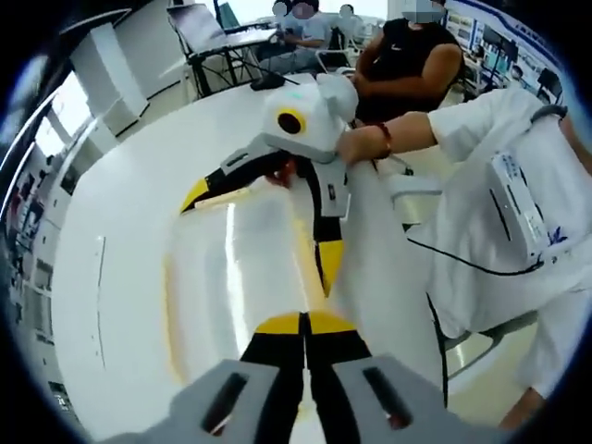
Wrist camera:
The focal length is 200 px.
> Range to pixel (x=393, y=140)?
294 mm
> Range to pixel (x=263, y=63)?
1110 mm
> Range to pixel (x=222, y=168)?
191 mm
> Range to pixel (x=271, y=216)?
256 mm
